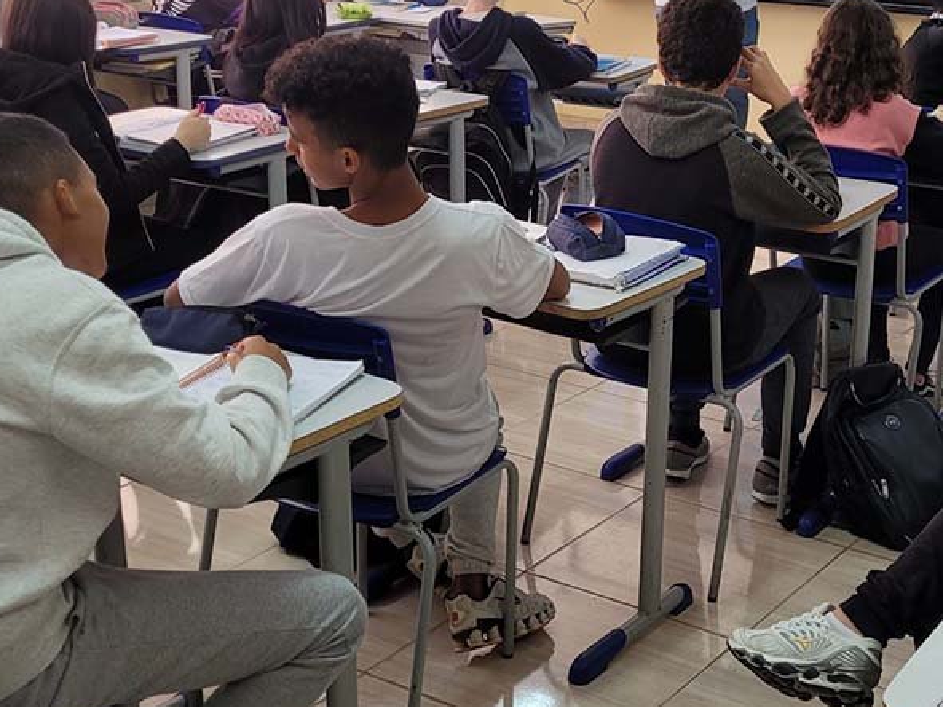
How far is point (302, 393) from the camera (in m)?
2.146
